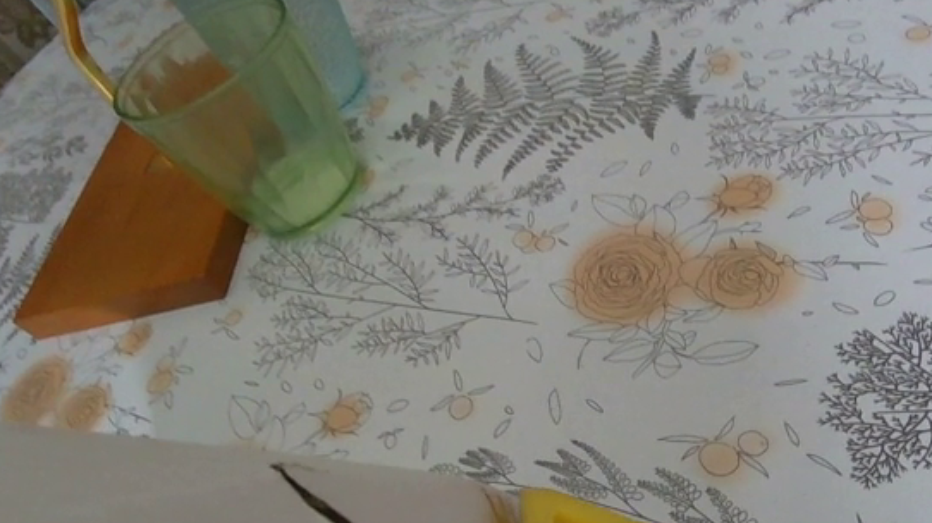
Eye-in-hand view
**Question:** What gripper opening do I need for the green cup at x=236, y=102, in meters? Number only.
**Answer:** 0.070

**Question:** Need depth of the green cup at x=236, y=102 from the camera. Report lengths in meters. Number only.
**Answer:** 0.262

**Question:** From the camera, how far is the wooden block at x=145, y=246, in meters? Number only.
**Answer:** 0.339

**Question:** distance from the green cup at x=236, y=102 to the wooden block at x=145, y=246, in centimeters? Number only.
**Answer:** 12.2

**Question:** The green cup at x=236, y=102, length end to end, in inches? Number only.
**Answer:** 4.3

